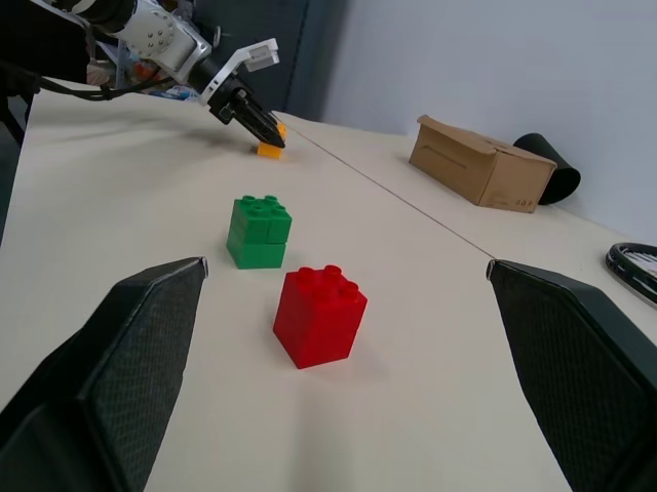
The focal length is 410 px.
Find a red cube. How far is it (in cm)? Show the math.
Pixel: (322, 304)
Endpoints: (307, 366), (332, 265)
Span in pixels = sqrt((332 - 307)**2 + (366 - 265)**2) = 104 px
Physical span ~ 5.2 cm
Depth = focal length * physical span / span in pixels = 410 * 5.2 / 104 = 20.5 cm
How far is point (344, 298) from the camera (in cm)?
19.8
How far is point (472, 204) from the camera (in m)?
0.587
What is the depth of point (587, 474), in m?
0.064
